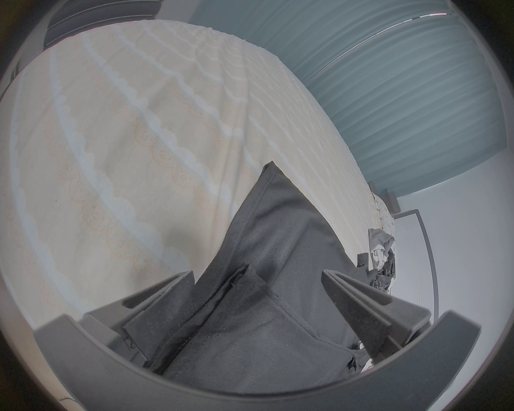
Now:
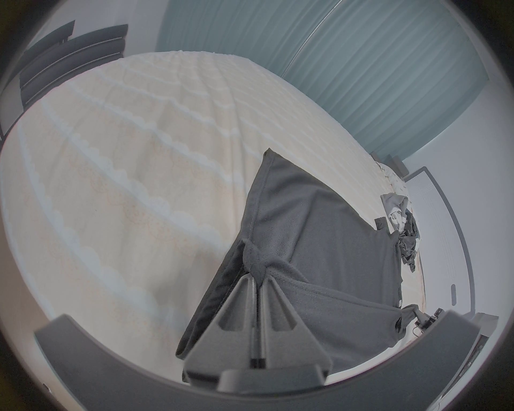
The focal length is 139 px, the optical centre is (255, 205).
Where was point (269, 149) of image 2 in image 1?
[272, 162]
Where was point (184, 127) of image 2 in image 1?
[180, 113]
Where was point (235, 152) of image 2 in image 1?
[231, 159]
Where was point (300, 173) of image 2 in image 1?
[297, 196]
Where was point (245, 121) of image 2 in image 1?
[253, 121]
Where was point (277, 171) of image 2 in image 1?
[275, 190]
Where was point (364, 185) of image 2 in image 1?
[356, 216]
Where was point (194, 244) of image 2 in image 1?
[156, 267]
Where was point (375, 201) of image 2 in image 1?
[363, 234]
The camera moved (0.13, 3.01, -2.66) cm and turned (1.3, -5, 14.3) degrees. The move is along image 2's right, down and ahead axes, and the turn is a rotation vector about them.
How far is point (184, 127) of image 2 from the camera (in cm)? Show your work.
Match in image 1: (180, 113)
Lens distortion: too large to triangulate
Estimated depth: about 17.0 cm
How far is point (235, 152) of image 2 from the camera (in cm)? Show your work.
Match in image 1: (231, 159)
Lens distortion: small
Corrected for the turn = (231, 159) rotated by (-1.3, 5, -14.3) degrees = (233, 169)
Shift in y = 169 - 152 = 17 px
Pixels from centre = 169 - 205 = -36 px
Depth = (focal length * move down - pixels from centre * move ahead) / shift = (139 * 3.01 - (-36) * (-2.66)) / 17 = (418.39 - 95.76) / 17 = 322.63 / 17 = 19.0 cm
